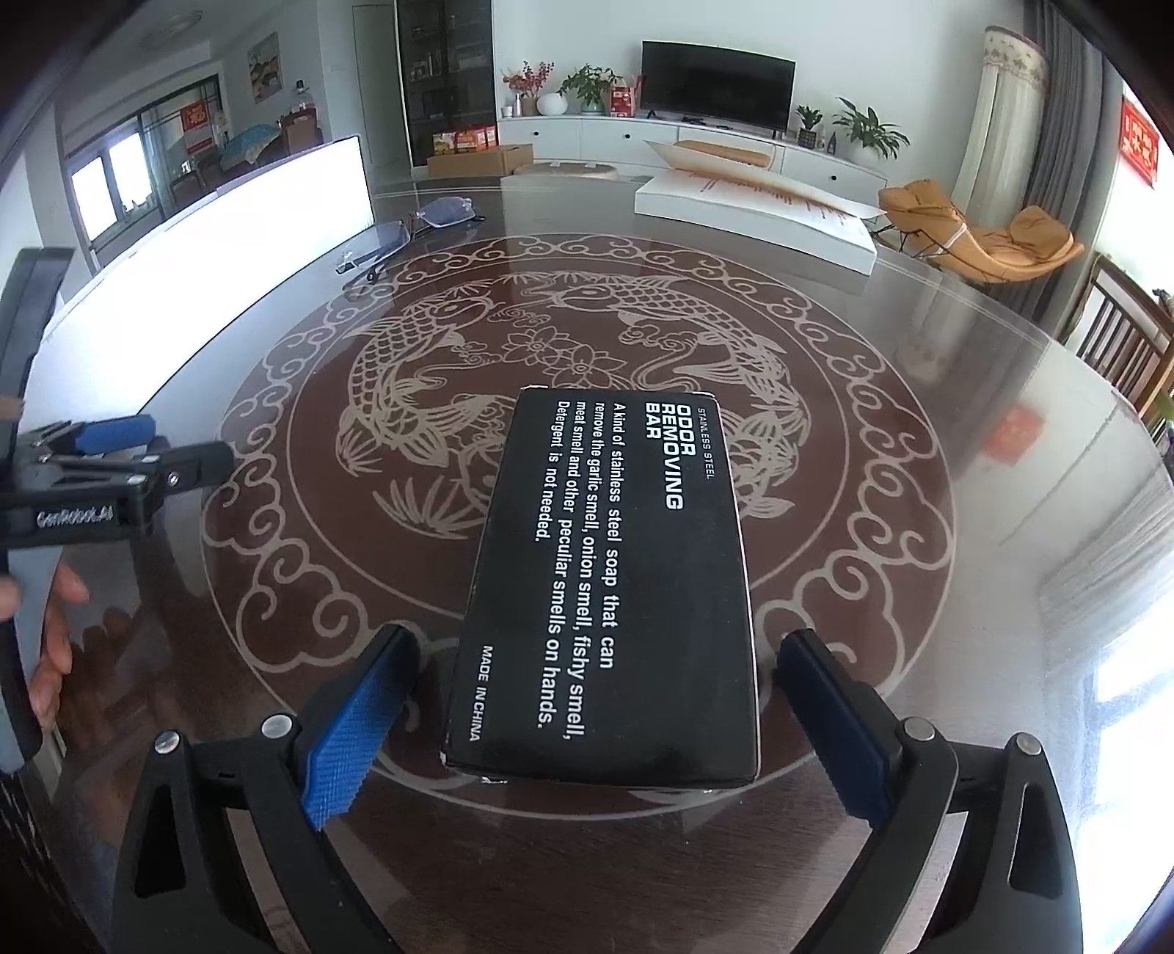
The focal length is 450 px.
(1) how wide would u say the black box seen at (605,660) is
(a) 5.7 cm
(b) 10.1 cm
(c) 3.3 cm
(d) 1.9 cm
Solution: (a) 5.7 cm
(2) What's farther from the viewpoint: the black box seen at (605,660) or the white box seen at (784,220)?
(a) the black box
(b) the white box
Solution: (b) the white box
